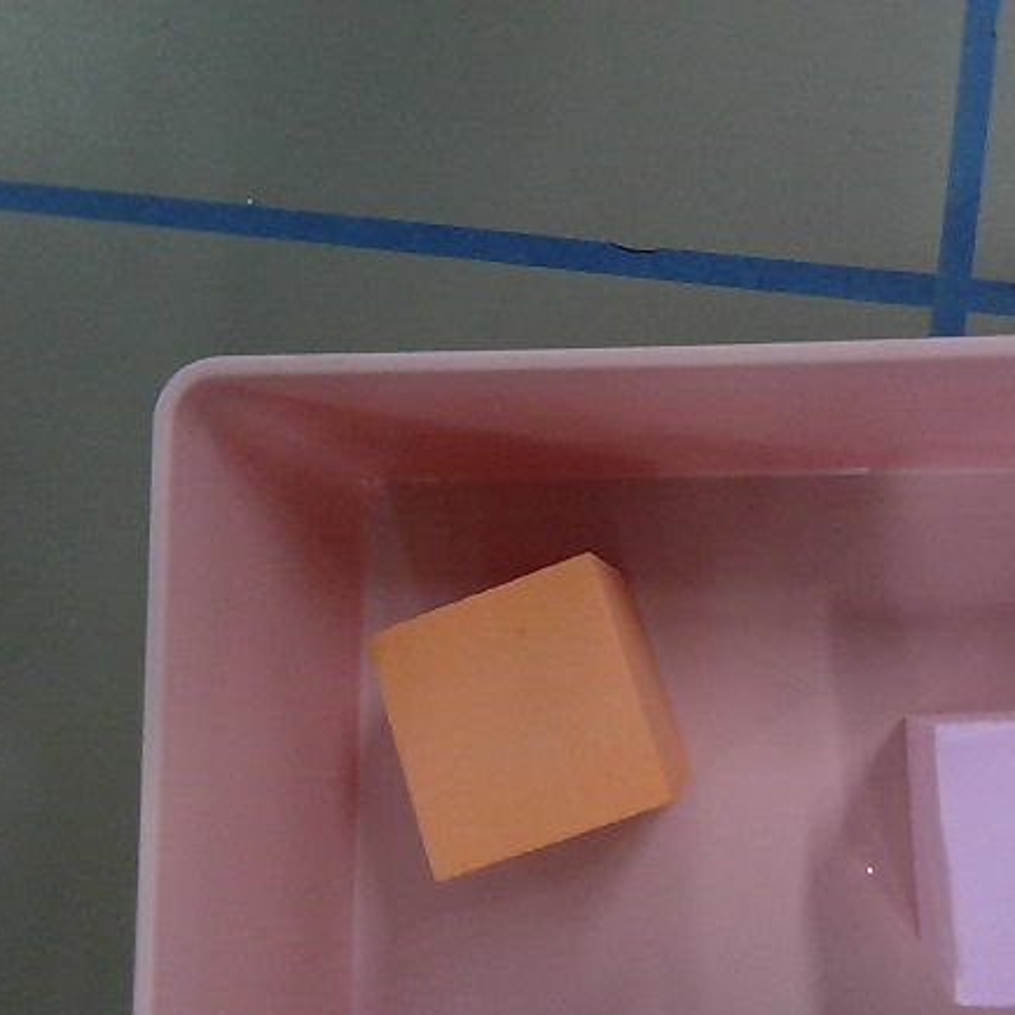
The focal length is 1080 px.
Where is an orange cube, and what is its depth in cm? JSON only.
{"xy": [536, 737], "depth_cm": 26.5}
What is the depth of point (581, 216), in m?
0.338
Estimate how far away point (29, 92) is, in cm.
36.9
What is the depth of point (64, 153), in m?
0.365
